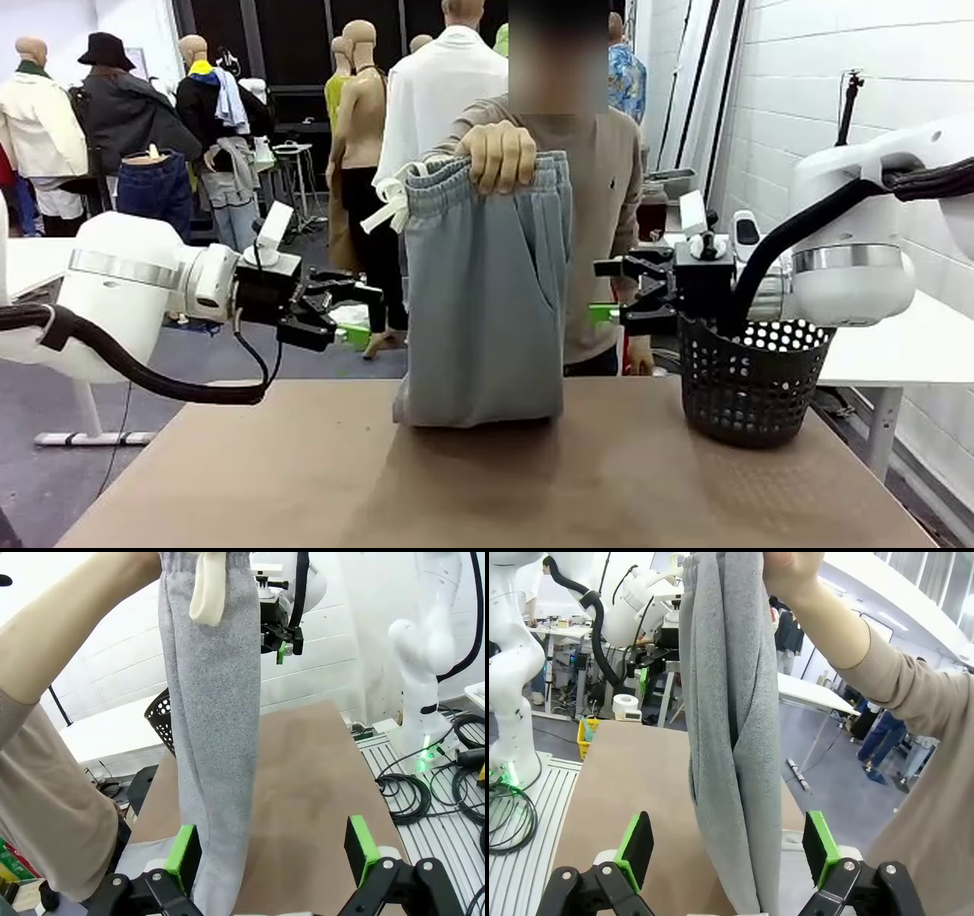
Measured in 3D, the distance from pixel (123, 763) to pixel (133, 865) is 78 inches.
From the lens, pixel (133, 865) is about 21 inches away.
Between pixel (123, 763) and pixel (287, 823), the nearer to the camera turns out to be pixel (287, 823).
